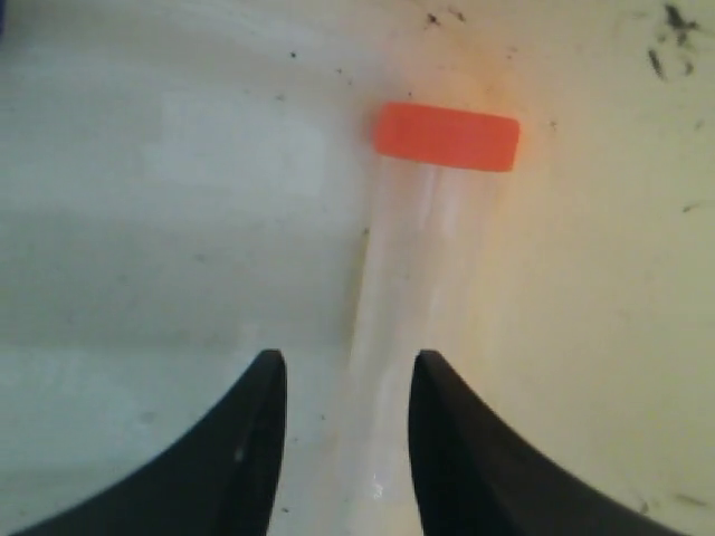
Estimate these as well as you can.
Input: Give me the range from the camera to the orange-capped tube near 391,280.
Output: 15.4 centimetres
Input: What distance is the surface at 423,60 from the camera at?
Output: 14.0 centimetres
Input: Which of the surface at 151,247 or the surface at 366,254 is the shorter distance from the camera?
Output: The surface at 151,247
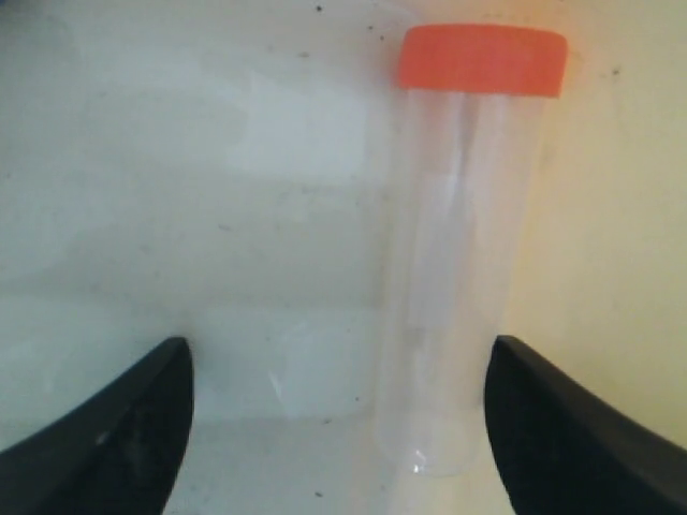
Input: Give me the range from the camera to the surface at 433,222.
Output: 13.2 centimetres
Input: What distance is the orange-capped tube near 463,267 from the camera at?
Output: 13.5 centimetres
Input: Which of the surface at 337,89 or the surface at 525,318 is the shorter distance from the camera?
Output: The surface at 337,89
